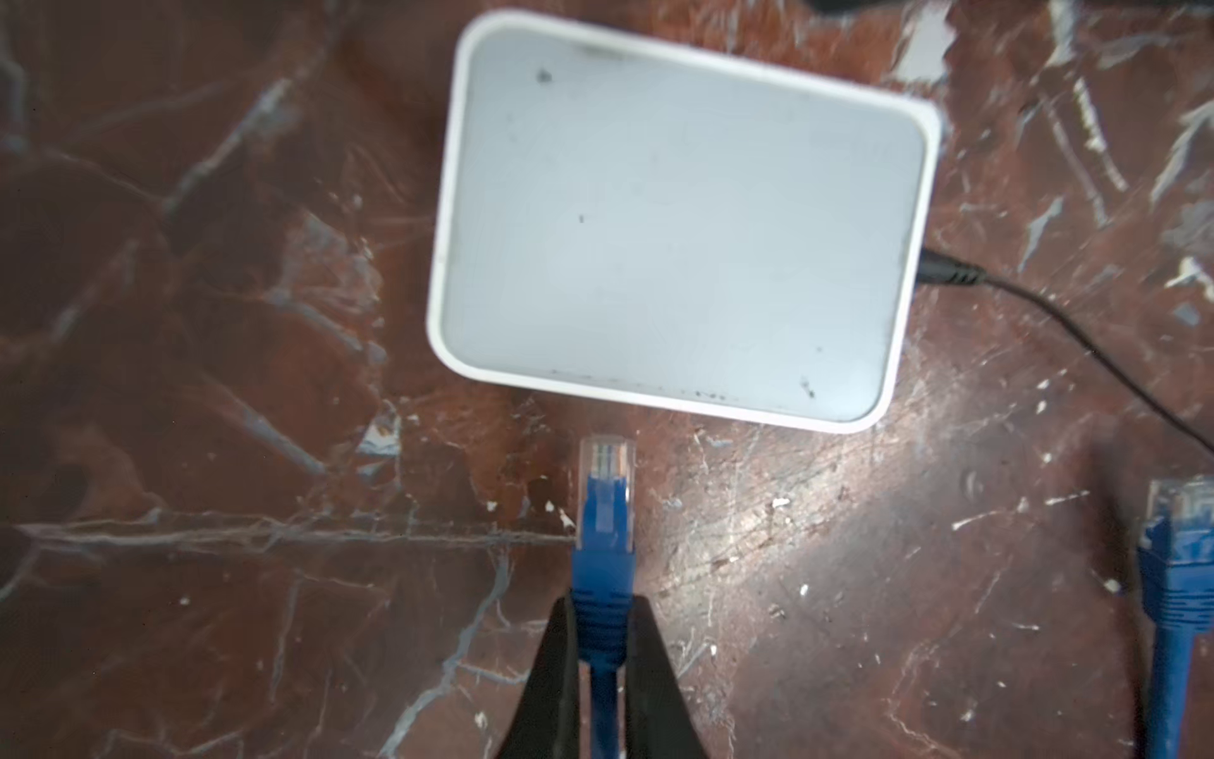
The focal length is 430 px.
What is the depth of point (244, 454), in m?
0.11
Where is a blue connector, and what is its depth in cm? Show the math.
Pixel: (604, 560)
Opposite edges: (572, 596), (632, 598)
Apparent size = √((632 - 572)² + (598 - 596)²) = 60 px
Real size ≈ 1.2 cm
Depth = focal length × real size / apparent size = 430 × 1.2 / 60 = 8.6 cm
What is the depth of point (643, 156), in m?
0.09
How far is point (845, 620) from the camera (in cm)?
12.5
